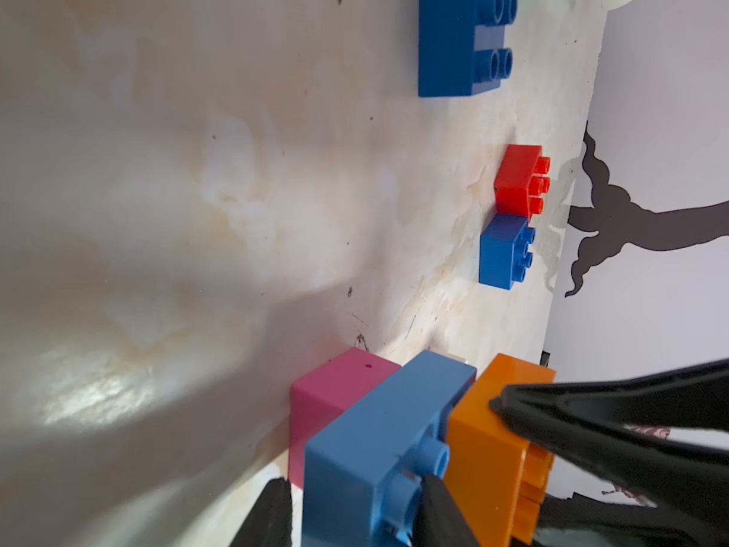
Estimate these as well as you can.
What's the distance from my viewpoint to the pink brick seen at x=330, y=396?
The camera is 10.7 cm from the pink brick seen at x=330, y=396.
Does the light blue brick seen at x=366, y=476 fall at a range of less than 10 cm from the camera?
Yes.
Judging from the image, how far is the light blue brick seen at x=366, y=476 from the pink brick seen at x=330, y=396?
~2.9 cm
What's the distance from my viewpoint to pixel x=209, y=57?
7.0 cm or so.
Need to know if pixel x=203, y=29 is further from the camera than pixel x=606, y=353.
No.
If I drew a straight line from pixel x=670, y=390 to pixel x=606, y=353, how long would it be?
approx 62.9 cm
